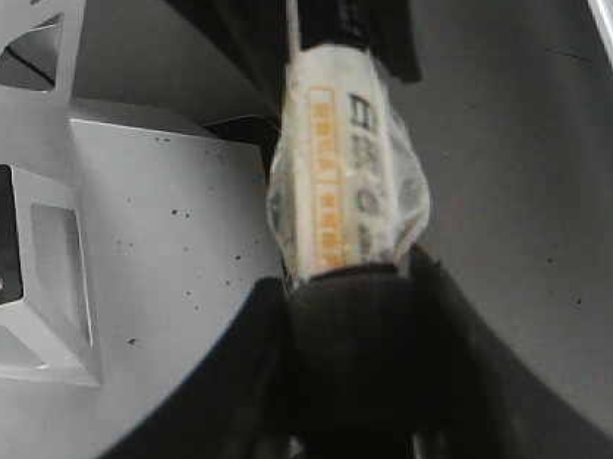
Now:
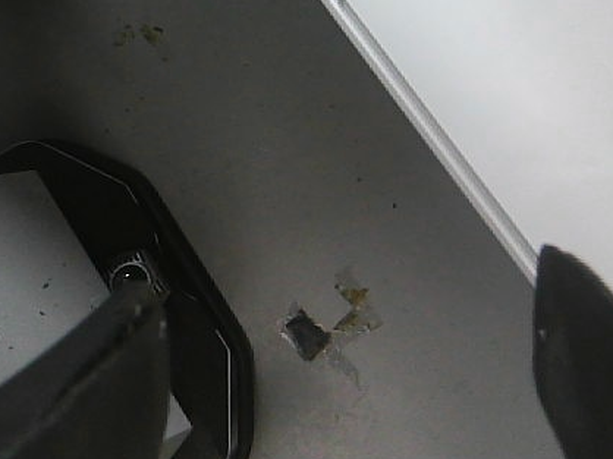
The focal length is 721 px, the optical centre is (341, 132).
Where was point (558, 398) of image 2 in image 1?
on the gripper
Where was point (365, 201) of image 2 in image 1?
[551, 285]
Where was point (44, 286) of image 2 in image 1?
[236, 258]
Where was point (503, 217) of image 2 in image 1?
out of view
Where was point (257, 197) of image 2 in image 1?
[442, 239]
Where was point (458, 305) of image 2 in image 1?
out of view
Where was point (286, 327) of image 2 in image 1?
hidden
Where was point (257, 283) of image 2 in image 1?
hidden
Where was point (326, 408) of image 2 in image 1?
out of view
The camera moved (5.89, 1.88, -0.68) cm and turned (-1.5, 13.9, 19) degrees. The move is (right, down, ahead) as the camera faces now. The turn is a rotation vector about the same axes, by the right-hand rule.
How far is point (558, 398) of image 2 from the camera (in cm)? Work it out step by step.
Match in image 1: it moves with the camera, so can't triangulate
Depth ≈ 10.5 cm
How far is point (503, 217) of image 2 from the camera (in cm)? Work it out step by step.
Match in image 1: out of view, so can't triangulate
Depth ≈ 43.3 cm
